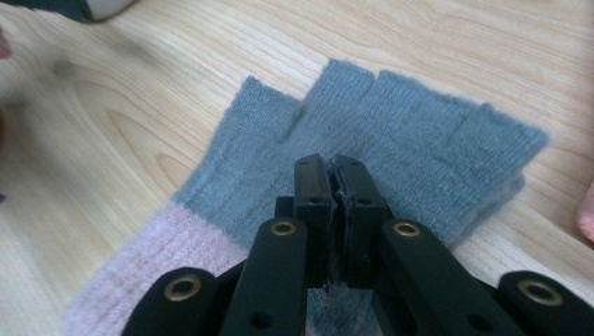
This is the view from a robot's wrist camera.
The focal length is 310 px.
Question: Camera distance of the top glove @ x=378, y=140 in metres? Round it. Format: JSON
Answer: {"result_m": 0.10}

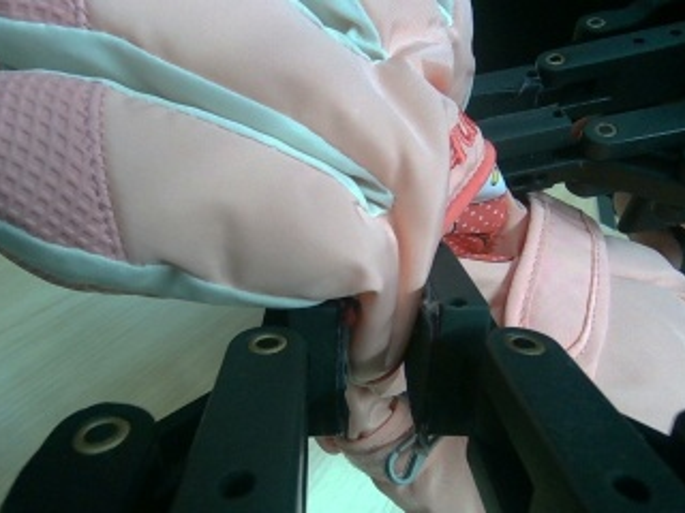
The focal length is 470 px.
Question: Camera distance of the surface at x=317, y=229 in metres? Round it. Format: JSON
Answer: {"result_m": 0.07}

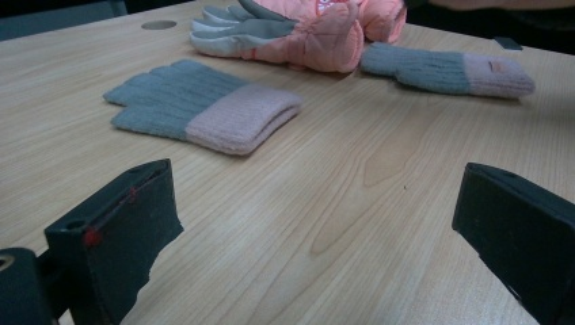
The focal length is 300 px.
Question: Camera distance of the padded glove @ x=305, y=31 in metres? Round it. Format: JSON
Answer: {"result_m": 0.29}

